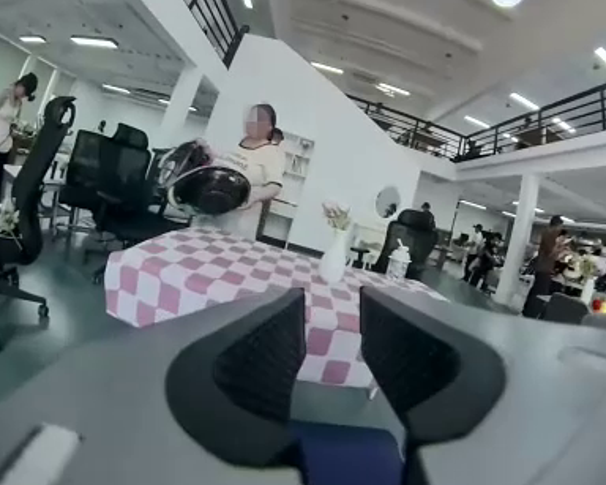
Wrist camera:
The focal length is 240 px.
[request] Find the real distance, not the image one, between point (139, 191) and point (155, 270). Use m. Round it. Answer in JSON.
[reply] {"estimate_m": 1.6}
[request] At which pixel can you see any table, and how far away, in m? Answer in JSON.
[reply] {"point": [183, 269], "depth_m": 0.7}
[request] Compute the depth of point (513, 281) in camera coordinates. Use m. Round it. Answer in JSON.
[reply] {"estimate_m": 3.2}
